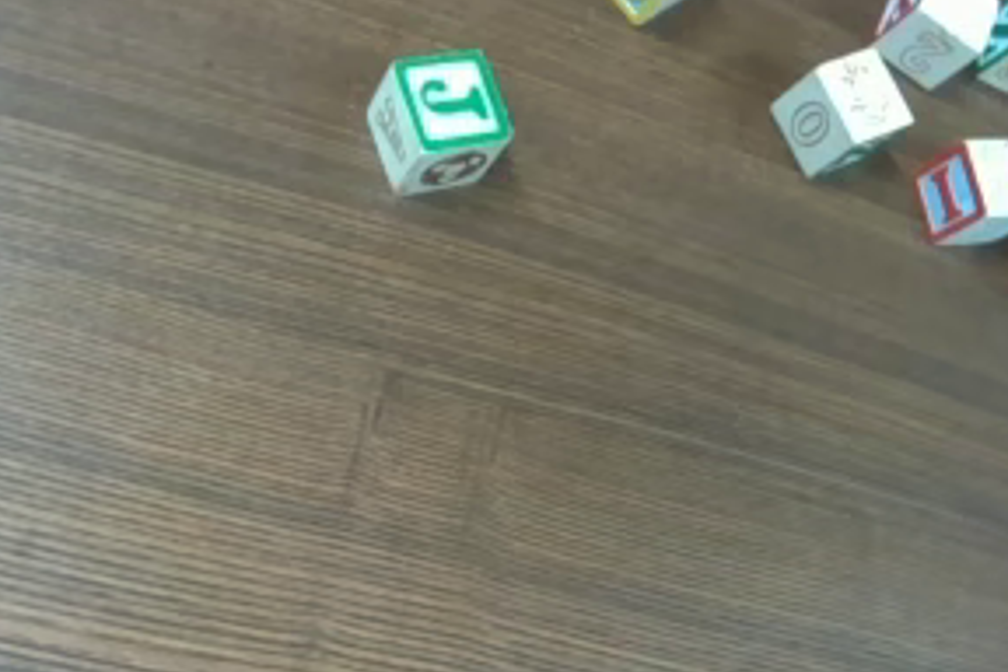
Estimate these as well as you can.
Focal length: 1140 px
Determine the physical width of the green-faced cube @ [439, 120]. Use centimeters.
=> About 3.9 centimeters.
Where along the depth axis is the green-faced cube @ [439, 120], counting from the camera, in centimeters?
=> 32.2 centimeters.
